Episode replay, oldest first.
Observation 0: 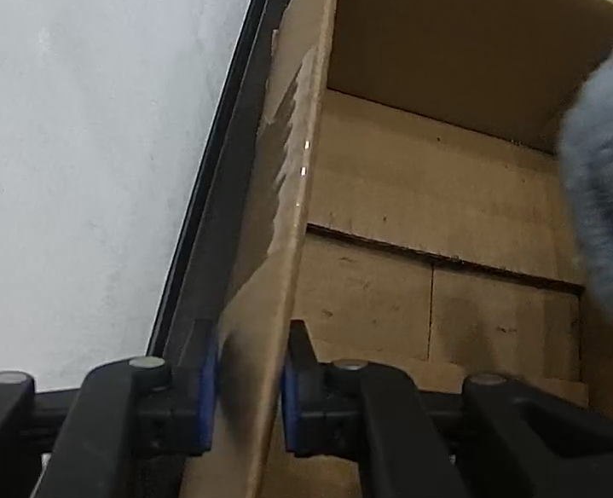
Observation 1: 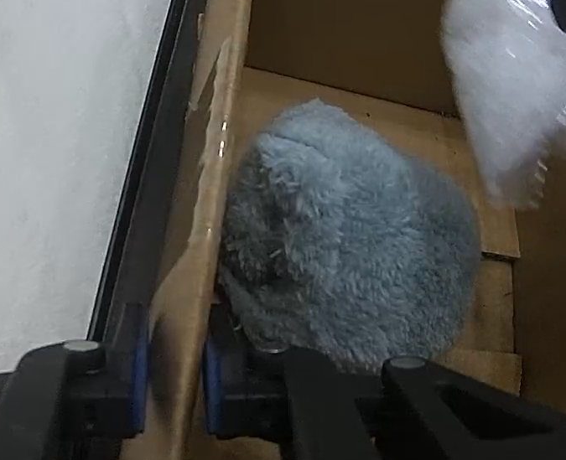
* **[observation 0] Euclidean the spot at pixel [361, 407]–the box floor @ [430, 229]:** 14.6 centimetres
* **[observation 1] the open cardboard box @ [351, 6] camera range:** 21.3 centimetres
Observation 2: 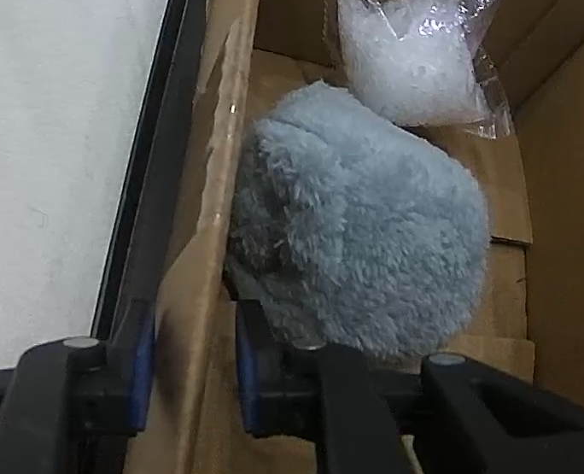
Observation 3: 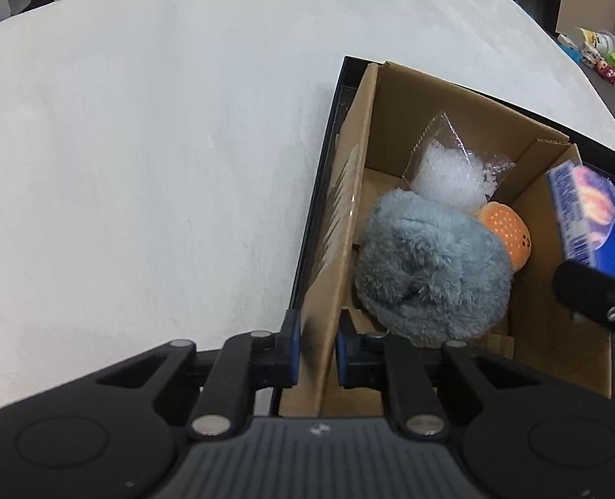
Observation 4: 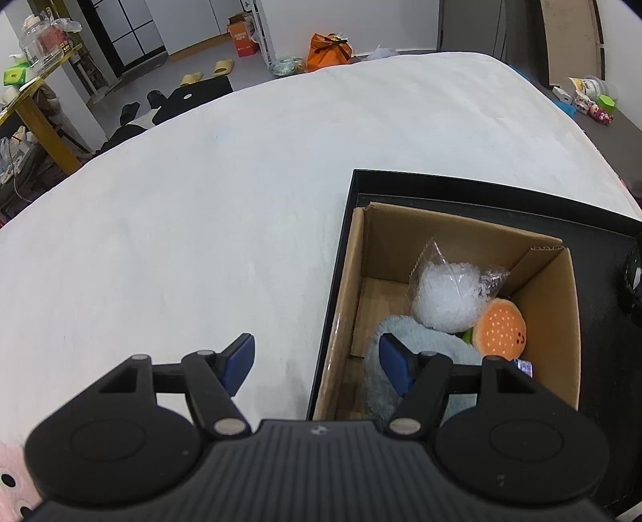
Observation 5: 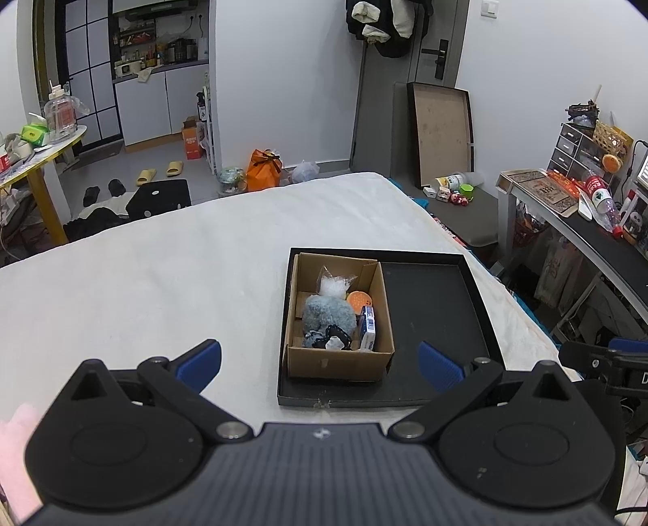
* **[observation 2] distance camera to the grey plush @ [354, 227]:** 15.4 centimetres
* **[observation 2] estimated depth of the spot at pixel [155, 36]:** 25.4 centimetres
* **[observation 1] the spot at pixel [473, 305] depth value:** 23.6 centimetres
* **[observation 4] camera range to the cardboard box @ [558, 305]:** 13.9 centimetres
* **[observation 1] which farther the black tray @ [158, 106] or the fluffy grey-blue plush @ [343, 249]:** the black tray
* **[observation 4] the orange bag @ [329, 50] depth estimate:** 97.3 centimetres
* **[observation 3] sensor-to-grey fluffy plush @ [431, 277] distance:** 15.2 centimetres
